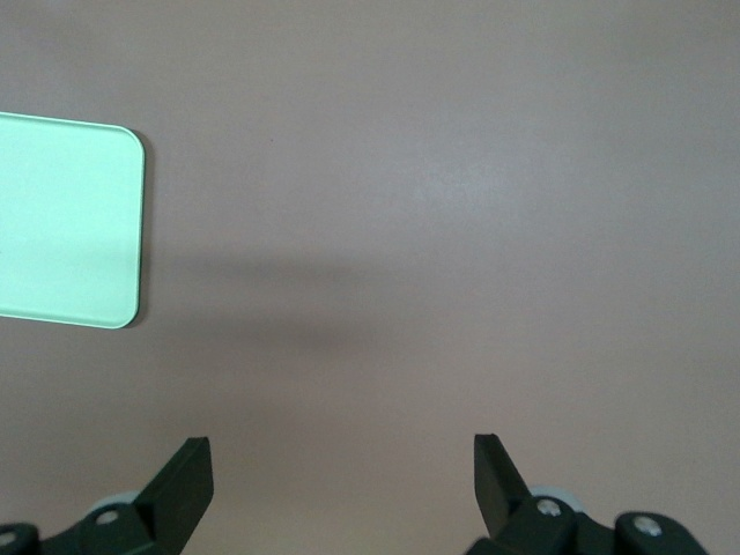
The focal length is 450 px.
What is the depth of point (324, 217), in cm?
58.3
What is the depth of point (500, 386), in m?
0.610
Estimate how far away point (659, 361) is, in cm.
60.0
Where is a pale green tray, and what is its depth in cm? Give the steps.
Location: (71, 174)
Edge pixels: (65, 321), (72, 121)
Size in the image = sqrt((72 - 65)^2 + (321 - 121)^2) = 200 px
True size ≈ 26.4 cm
Depth = focal length * true size / size in the image = 450 * 26.4 / 200 = 59.4 cm
